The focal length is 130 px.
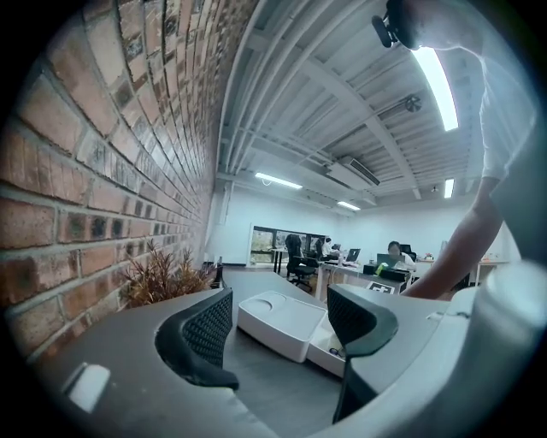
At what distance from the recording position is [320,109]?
4.953 ft

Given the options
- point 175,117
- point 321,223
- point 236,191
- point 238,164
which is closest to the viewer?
point 175,117

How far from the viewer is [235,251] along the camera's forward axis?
3521 mm

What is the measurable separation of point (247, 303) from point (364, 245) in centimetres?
463.5

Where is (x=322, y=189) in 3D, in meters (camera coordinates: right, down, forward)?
(1.423, -0.906, 3.697)

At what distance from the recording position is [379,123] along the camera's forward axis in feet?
3.97

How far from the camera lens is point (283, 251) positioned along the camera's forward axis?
337.4 centimetres

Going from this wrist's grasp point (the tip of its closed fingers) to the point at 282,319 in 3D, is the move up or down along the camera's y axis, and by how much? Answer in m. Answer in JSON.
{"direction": "down", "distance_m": 0.244}

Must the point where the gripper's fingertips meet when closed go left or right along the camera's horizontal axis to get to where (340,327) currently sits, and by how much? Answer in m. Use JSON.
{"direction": "right", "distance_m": 0.043}

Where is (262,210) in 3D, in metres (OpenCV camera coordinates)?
(-0.382, -0.291, 3.905)

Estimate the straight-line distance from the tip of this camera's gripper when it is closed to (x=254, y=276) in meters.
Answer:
0.94

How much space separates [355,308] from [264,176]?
9.386ft

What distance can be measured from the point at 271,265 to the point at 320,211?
2.63 metres

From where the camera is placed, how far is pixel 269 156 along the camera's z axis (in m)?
2.43

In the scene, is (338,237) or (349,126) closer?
(349,126)

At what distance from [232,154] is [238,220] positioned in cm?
183.1

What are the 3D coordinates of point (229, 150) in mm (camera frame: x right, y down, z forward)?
(-809, -1228, 2046)

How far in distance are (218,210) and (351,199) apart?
425.0 centimetres

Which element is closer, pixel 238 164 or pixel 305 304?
pixel 305 304

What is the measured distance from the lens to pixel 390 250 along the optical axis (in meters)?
1.31

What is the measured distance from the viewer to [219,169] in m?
2.95

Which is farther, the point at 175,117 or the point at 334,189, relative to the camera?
the point at 334,189

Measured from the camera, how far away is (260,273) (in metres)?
1.06

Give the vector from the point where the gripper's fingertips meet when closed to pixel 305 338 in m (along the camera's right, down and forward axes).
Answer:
(0.066, 0.238, 0.135)

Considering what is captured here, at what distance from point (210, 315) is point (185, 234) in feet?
3.71

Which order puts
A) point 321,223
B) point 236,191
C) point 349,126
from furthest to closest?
point 321,223
point 236,191
point 349,126

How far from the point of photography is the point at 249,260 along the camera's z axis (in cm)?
371.6
